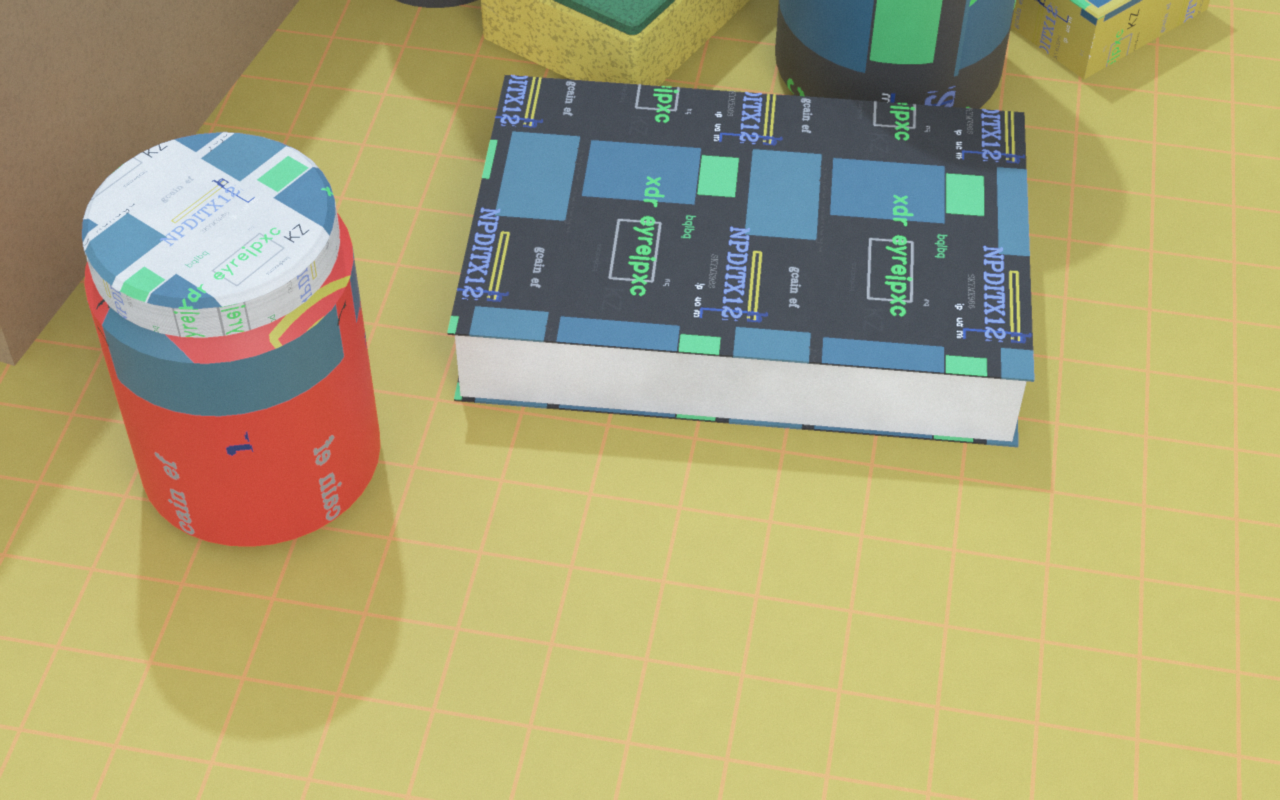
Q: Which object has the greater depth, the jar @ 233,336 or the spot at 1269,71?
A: spot at 1269,71
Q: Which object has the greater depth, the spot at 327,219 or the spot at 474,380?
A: spot at 474,380
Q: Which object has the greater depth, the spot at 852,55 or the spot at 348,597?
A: spot at 852,55
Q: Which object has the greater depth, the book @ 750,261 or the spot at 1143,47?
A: spot at 1143,47
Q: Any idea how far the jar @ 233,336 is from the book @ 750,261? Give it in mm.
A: 179
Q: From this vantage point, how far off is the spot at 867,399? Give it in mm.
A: 618
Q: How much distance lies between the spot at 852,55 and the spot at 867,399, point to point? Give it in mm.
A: 141
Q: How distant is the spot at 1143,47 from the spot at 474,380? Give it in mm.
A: 302
